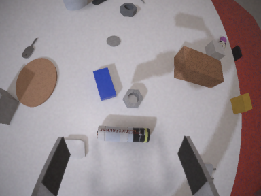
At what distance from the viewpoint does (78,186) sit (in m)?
0.151

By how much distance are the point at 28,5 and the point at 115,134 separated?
43.6cm

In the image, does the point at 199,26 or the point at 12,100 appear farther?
the point at 199,26

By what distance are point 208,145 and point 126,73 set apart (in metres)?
0.198

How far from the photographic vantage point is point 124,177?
16.6 cm

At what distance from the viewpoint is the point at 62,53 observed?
0.652 feet

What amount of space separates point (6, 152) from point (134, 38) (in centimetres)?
32.6

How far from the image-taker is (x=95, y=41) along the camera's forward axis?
0.214 m

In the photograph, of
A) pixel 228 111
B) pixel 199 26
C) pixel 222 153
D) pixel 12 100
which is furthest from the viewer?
pixel 199 26

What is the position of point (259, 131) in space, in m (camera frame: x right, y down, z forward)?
(2.088, 0.534, 1.257)

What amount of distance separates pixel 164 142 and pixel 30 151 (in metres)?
0.220

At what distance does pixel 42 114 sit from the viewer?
169 millimetres

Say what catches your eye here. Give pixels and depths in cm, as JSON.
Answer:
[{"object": "box", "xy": [198, 68], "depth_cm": 18.4}, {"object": "coaster", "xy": [36, 82], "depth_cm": 17.5}, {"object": "coin", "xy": [113, 41], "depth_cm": 21.7}, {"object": "nut", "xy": [134, 93], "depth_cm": 19.1}, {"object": "plug", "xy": [76, 148], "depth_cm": 16.0}, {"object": "battery", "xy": [123, 134], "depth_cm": 16.2}]

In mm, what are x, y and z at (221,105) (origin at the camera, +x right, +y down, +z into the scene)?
(191, 16, 223)

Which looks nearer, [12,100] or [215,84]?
[12,100]

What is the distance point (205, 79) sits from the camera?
0.197 meters

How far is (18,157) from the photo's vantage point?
14.2cm

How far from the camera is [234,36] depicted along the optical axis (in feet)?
5.505
